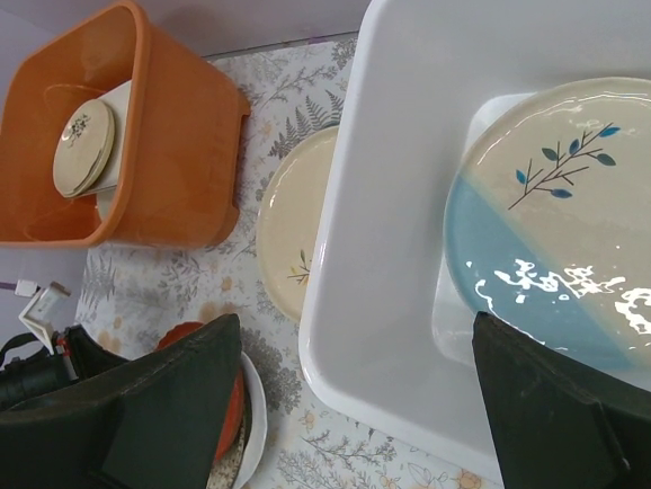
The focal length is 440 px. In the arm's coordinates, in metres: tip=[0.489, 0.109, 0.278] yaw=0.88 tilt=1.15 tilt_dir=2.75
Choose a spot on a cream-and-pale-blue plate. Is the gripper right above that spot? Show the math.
Cream-and-pale-blue plate: pixel (586, 216)
Going straight down, the gripper lands at: (521, 336)
Offset right in the image ≈ 0.050 m
Offset up in the image ≈ 0.082 m
Image right, in the arm's axes = (cos(yaw), sin(yaw)) = (cos(0.88), sin(0.88)) = (0.637, 0.771)
Image up, in the arm's axes = (-sin(yaw), cos(yaw)) = (-0.771, 0.637)
Move = offset right × image right + offset up × image up = 0.050 × (0.637, 0.771) + 0.082 × (-0.771, 0.637) = (-0.031, 0.091) m
Goal = tip + move = (0.489, 0.109) + (-0.031, 0.091) = (0.458, 0.200) m
Distance to move = √((-0.031)² + 0.091²) = 0.096 m
Lined up (within 0.02 m)? 0.096 ≥ 0.02, so no
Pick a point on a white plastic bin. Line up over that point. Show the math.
White plastic bin: pixel (383, 272)
Going straight down, the gripper lands at: (521, 336)
Offset right in the image ≈ -0.079 m
Offset up in the image ≈ 0.046 m
Image right, in the arm's axes = (cos(yaw), sin(yaw)) = (cos(0.88), sin(0.88)) = (0.637, 0.771)
Image up, in the arm's axes = (-sin(yaw), cos(yaw)) = (-0.771, 0.637)
Move = offset right × image right + offset up × image up = -0.079 × (0.637, 0.771) + 0.046 × (-0.771, 0.637) = (-0.086, -0.032) m
Goal = tip + move = (0.489, 0.109) + (-0.086, -0.032) = (0.403, 0.077) m
Distance to move = √((-0.086)² + (-0.032)²) = 0.092 m
Lined up before moving (within 0.02 m)? 0.092 ≥ 0.02, so no
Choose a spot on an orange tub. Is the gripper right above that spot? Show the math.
Orange tub: pixel (180, 160)
Going straight down, the gripper lands at: (521, 336)
Offset right in the image ≈ -0.343 m
Offset up in the image ≈ 0.198 m
Image right, in the arm's axes = (cos(yaw), sin(yaw)) = (cos(0.88), sin(0.88)) = (0.637, 0.771)
Image up, in the arm's axes = (-sin(yaw), cos(yaw)) = (-0.771, 0.637)
Move = offset right × image right + offset up × image up = -0.343 × (0.637, 0.771) + 0.198 × (-0.771, 0.637) = (-0.371, -0.138) m
Goal = tip + move = (0.489, 0.109) + (-0.371, -0.138) = (0.118, -0.029) m
Distance to move = √((-0.371)² + (-0.138)²) = 0.396 m
Lined up (within 0.02 m)? 0.396 ≥ 0.02, so no
